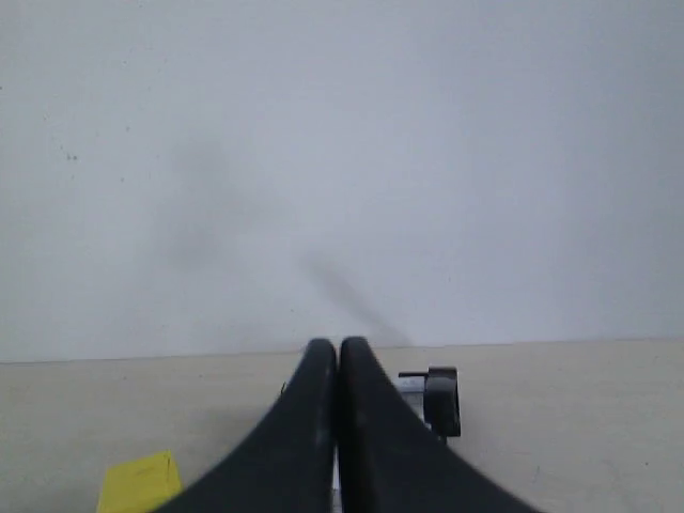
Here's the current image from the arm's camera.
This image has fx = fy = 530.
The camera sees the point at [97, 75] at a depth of 65 centimetres.
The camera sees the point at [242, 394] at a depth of 68 centimetres.
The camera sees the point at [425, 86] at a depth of 59 centimetres.
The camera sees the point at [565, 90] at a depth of 57 centimetres.
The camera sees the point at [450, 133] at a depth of 61 centimetres.
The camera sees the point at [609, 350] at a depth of 64 centimetres.
